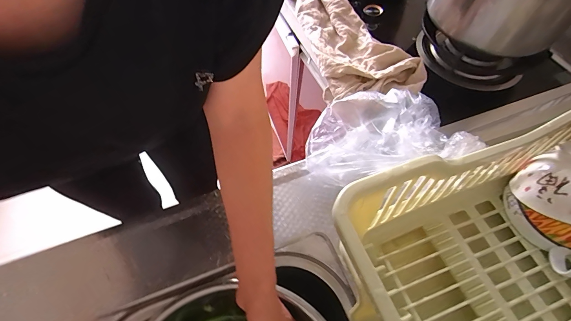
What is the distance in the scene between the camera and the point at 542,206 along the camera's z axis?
378mm

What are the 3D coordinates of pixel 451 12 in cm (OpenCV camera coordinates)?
(32.6, -29.1, 60.0)

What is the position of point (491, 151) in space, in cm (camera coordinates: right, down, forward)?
(25.2, -1.1, 37.4)

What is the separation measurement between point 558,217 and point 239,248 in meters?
0.385

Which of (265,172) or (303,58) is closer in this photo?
(265,172)

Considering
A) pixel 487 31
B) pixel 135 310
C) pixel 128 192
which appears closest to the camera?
pixel 135 310

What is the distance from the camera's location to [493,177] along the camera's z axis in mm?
440

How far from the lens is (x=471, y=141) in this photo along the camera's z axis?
0.456 m

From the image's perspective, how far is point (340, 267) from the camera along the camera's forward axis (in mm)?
444

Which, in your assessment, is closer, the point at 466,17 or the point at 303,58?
the point at 466,17

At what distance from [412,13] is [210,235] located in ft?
2.960

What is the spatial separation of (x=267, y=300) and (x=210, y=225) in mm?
153

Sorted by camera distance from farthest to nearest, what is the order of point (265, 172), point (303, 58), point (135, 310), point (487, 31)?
point (303, 58), point (487, 31), point (135, 310), point (265, 172)

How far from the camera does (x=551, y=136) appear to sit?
0.390 m

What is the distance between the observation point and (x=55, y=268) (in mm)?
423

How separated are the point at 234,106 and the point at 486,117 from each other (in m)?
0.545

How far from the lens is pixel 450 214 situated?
434 mm

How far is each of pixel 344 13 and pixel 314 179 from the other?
407 mm

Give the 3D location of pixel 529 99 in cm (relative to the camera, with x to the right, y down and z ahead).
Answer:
(49.4, -12.2, 61.8)

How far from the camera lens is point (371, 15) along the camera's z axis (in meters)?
0.677

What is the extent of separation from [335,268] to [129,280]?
0.292 metres

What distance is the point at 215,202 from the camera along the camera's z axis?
478 millimetres

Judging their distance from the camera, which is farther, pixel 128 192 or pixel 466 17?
pixel 128 192
